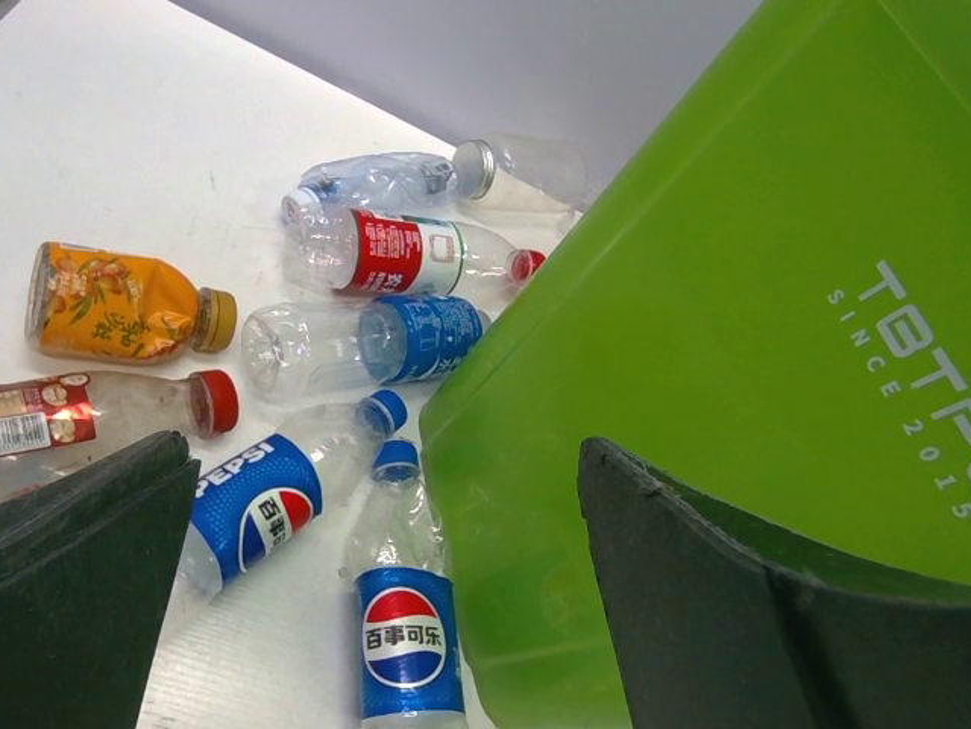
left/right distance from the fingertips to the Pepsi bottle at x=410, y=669 right 8 mm
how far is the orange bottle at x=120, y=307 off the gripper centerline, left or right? left 162 mm
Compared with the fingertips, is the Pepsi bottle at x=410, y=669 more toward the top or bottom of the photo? bottom
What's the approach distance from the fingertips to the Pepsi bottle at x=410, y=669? approximately 17 mm
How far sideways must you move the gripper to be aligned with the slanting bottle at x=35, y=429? left 181 mm
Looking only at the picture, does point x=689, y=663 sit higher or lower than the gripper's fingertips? lower
